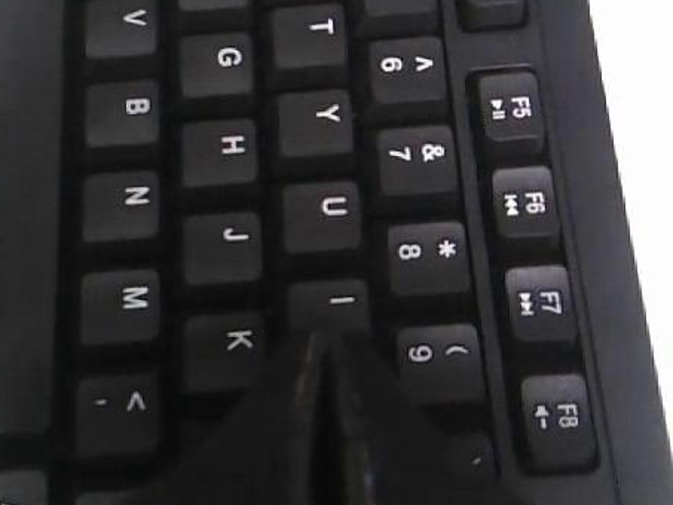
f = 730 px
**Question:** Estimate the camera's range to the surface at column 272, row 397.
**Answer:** 92 millimeters

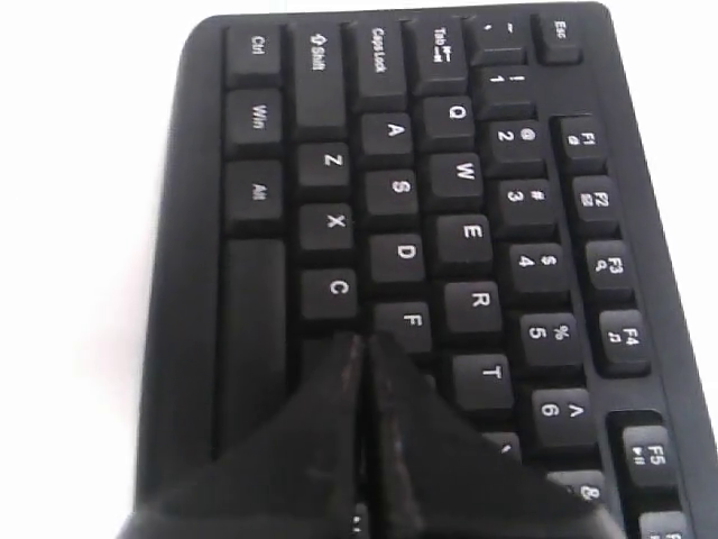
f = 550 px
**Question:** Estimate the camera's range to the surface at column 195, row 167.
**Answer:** 163 millimeters

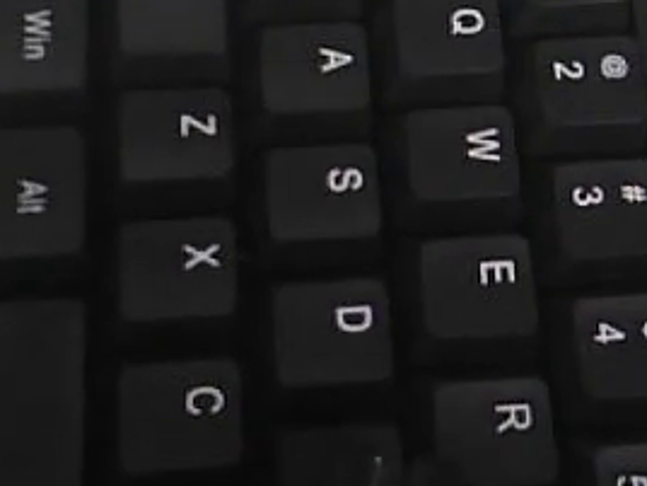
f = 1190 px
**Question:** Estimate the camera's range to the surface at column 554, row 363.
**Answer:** 150 millimeters

